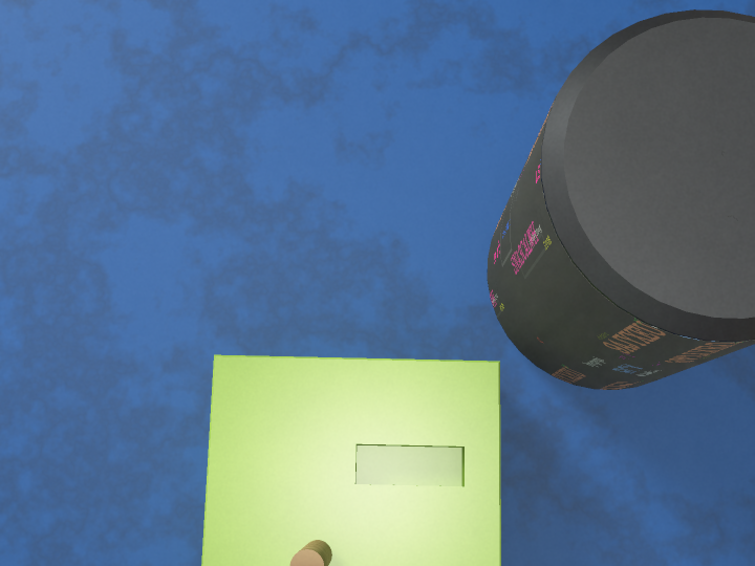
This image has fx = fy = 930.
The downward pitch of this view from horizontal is 78 degrees.
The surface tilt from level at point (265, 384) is 0 degrees.
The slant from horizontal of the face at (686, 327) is 45 degrees.
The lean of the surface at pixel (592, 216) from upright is 90 degrees.
